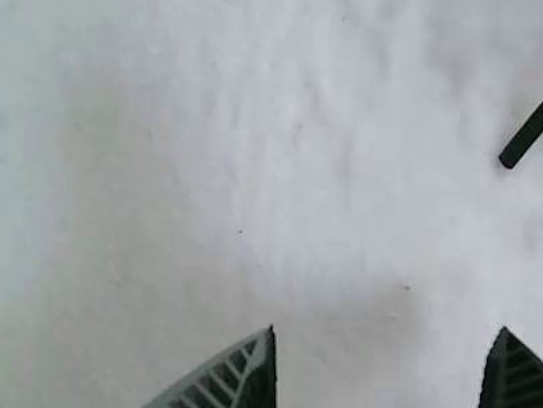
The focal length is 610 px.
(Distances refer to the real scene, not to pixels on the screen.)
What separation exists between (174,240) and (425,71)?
0.076 meters

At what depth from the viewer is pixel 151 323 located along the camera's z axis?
0.524ft

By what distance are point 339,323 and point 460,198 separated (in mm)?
41

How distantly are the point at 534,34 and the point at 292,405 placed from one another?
103 millimetres

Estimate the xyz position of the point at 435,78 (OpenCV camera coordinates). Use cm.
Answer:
(3.8, -2.9, 14.3)

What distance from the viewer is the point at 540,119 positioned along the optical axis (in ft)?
0.420

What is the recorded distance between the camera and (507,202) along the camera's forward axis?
13.6cm

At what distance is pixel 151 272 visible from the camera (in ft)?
0.528

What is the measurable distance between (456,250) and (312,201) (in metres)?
0.036

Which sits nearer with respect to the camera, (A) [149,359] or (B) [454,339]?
(B) [454,339]

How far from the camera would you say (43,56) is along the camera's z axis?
0.579 feet

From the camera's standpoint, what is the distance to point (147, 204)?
0.163 meters

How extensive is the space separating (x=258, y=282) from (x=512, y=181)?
0.065 m

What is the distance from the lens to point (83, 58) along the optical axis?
0.172 meters

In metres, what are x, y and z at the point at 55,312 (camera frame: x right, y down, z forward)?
(-0.059, 0.030, 0.168)

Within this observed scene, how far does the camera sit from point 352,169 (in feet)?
0.482

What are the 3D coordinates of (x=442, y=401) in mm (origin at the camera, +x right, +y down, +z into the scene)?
(39, 46, 137)

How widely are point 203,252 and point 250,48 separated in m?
0.053

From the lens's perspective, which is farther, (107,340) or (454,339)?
(107,340)

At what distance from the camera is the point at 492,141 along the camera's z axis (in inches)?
5.42
